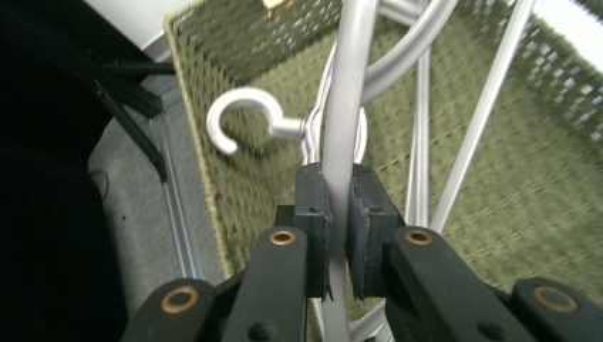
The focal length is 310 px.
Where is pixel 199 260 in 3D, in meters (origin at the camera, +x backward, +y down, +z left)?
(-1.014, 0.293, 0.337)

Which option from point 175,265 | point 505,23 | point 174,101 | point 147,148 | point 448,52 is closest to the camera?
point 505,23

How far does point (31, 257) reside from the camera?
31.29 inches

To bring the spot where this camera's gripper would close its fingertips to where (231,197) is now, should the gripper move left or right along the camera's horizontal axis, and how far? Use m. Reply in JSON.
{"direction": "left", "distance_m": 0.063}

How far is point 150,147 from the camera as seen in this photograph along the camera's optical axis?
1168 millimetres

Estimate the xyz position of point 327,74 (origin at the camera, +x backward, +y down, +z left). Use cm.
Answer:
(-33.8, -10.5, -2.8)

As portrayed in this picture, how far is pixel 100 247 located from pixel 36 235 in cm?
23.0

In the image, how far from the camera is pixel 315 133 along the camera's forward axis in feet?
0.885

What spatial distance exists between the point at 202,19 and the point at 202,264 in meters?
0.867

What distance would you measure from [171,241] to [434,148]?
1025 millimetres

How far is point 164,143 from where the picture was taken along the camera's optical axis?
1.237 meters

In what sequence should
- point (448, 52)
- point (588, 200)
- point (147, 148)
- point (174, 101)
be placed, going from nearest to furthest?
point (588, 200), point (448, 52), point (147, 148), point (174, 101)

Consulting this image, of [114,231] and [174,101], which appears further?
[174,101]

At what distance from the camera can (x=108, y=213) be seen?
1.235 metres

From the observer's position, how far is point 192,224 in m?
1.070

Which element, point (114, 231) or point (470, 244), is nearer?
point (470, 244)

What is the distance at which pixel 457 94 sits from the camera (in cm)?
28.2

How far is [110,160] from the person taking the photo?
4.351 feet

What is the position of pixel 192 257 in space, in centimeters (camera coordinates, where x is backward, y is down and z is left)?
(-102.9, 28.8, 36.6)

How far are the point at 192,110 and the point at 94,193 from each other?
3.657ft

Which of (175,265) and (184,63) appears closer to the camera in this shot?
(184,63)

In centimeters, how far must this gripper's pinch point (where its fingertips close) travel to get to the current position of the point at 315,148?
15.4

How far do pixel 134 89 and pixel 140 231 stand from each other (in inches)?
21.55

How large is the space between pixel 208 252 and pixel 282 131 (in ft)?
2.798

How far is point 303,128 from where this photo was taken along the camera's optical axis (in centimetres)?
27.2

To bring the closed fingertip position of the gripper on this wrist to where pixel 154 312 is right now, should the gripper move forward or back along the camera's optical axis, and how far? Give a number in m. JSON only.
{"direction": "back", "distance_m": 0.059}

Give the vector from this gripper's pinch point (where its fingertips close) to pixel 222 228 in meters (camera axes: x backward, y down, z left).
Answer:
(-0.089, 0.030, 0.062)
